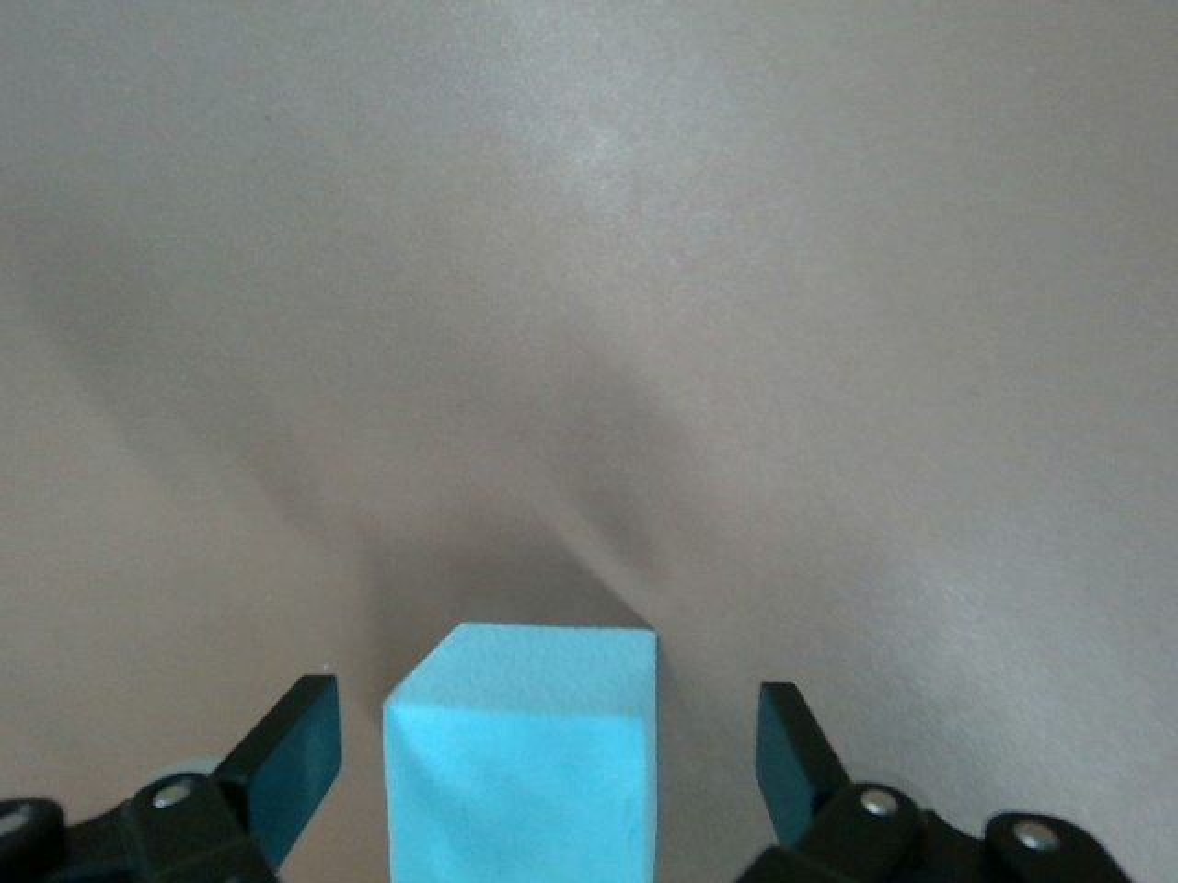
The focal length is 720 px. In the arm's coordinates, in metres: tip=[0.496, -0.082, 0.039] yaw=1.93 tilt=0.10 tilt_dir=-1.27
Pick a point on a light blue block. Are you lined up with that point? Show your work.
Light blue block: at (521, 727)
Going straight down, the gripper lands at: (550, 719)
Offset right in the image ~ -0.004 m
Offset up in the image ~ 0.004 m
Image right, in the arm's axes = (cos(yaw), sin(yaw)) = (cos(1.93), sin(1.93)) = (-0.352, 0.936)
Image up, in the arm's axes = (-sin(yaw), cos(yaw)) = (-0.936, -0.352)
Move = offset right * image right + offset up * image up = -0.004 * (-0.352, 0.936) + 0.004 * (-0.936, -0.352) = (-0.002, -0.005) m
Goal = tip + move = (0.496, -0.082) + (-0.002, -0.005) = (0.494, -0.087) m
Distance to move = sqrt((-0.002)**2 + (-0.005)**2) = 0.005 m
Lined up (within 0.02 m)? 0.005 < 0.02, so yes
